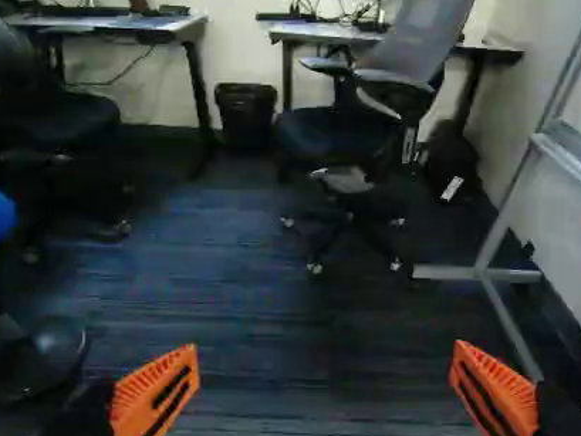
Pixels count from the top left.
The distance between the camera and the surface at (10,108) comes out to 1.44 m.
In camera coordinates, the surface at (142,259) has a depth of 1.53 m.
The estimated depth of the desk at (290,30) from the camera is 1.75 m.
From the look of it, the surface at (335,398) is 0.98 m from the camera.
